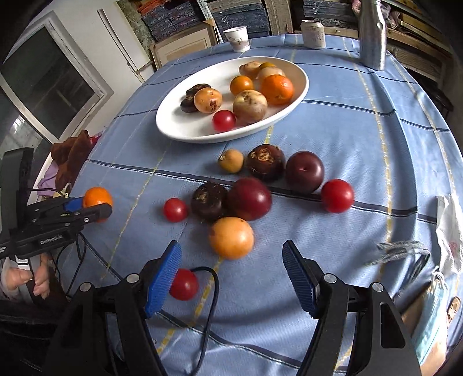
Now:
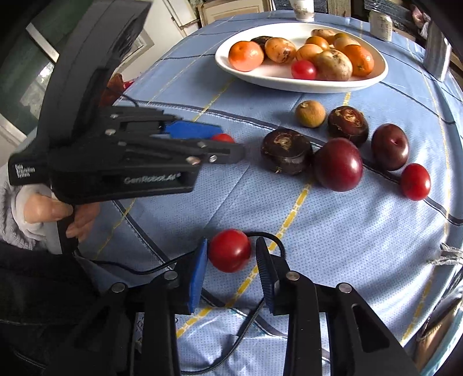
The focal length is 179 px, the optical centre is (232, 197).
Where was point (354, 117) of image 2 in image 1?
[267, 155]
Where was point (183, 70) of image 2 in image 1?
[136, 129]
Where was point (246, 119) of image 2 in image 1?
[184, 176]
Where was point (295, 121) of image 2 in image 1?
[221, 170]
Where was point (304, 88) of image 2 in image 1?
[224, 139]
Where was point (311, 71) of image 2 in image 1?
[229, 119]
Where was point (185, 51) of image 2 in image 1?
[137, 105]
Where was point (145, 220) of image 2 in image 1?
[123, 270]
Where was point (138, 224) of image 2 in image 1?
[118, 273]
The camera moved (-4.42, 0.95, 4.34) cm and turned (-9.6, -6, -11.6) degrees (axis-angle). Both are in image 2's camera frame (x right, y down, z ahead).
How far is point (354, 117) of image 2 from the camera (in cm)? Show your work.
In image 1: (267, 155)
Lens distortion: too large to triangulate
Depth by eye ≈ 12.1 cm
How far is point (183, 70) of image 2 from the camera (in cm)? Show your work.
In image 1: (136, 129)
Lens distortion: too large to triangulate
Depth by eye ≈ 29.1 cm
